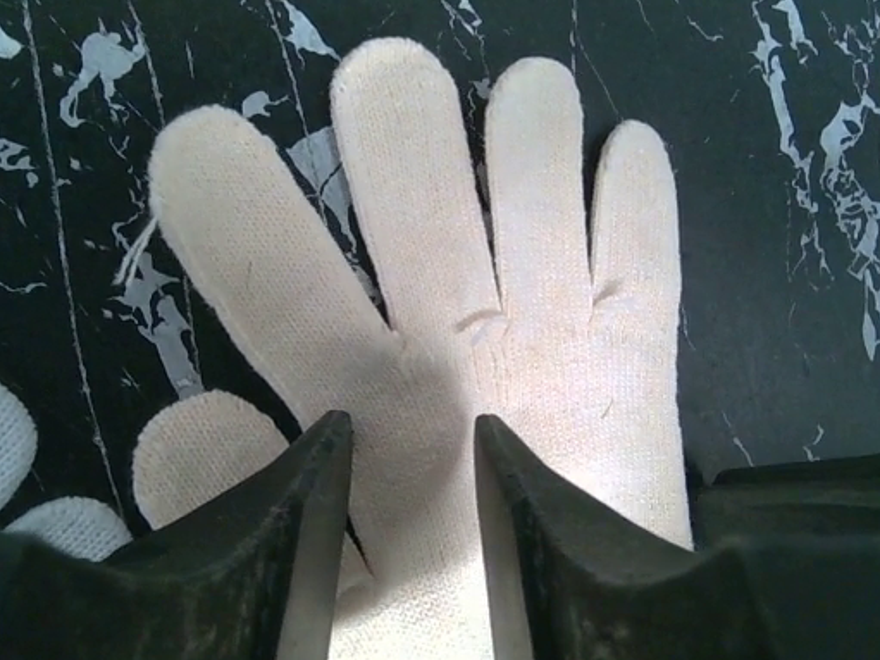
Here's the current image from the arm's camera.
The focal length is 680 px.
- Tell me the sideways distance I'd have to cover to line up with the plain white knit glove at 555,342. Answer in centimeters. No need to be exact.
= 4 to the right
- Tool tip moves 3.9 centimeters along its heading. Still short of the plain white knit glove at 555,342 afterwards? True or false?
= false
